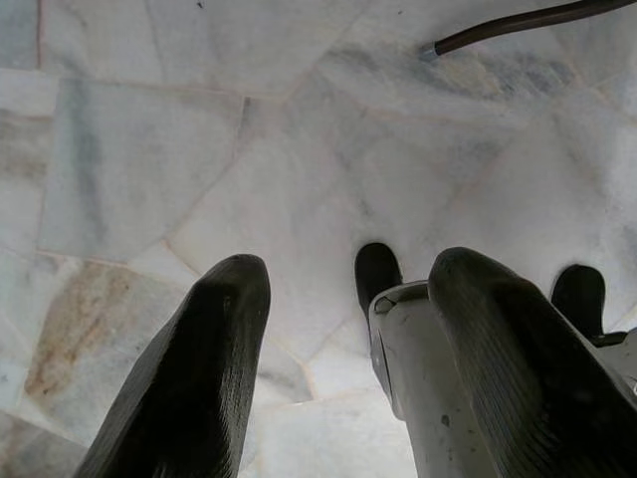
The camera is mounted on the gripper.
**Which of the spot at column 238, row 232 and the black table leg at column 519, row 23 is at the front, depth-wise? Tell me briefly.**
Going with the black table leg at column 519, row 23.

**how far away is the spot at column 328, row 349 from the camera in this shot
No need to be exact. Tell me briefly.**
Looks like 68 cm.

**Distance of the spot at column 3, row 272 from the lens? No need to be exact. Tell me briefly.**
Depth: 74 cm.

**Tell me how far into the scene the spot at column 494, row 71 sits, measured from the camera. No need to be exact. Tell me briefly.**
66 cm, roughly.

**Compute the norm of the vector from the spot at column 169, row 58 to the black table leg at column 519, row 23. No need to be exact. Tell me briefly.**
Estimated: 56 cm.

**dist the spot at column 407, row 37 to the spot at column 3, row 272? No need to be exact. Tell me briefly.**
My estimate is 83 cm.

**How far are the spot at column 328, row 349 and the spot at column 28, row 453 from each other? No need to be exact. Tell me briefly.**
About 58 cm.

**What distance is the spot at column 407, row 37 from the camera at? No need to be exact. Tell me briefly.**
The depth is 67 cm.

